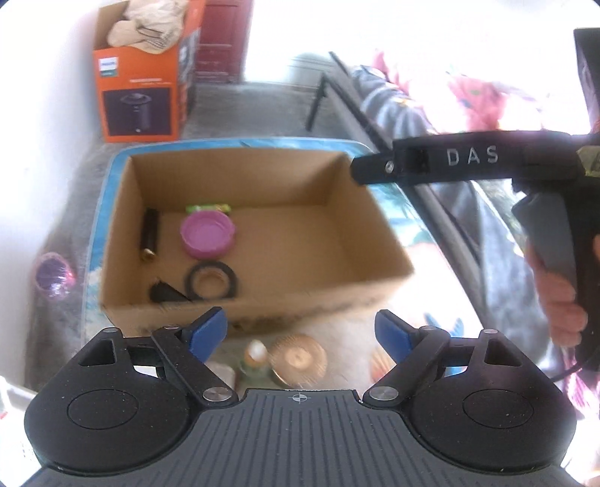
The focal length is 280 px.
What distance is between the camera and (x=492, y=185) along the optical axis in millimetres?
547

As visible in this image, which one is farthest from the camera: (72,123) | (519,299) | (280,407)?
(72,123)

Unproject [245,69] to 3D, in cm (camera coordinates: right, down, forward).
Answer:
(-39.3, -122.8, 166.6)

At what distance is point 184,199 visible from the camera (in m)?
0.378

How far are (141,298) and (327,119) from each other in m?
1.612

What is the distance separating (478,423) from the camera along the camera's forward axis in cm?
4.4

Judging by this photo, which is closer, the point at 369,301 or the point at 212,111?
the point at 369,301

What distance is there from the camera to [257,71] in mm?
1700

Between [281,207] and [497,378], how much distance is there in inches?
16.30

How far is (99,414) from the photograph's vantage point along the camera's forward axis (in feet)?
0.142

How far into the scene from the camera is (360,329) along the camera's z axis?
1.229 feet

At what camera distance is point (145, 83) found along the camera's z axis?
3.038 ft

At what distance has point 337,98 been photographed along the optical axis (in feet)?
3.799

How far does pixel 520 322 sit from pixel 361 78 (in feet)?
2.953

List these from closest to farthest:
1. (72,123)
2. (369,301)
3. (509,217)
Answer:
(369,301) → (509,217) → (72,123)

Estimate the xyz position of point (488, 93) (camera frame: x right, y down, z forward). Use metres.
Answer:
(0.756, -0.623, 0.837)

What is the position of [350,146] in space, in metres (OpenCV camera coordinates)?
(0.117, -0.240, 0.642)

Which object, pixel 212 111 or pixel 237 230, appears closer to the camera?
pixel 237 230

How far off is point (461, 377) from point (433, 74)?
3.603 ft

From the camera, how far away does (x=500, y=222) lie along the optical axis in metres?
0.469

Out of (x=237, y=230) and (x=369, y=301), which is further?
(x=237, y=230)

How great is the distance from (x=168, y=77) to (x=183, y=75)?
123mm

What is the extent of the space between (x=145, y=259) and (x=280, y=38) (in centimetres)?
182.3
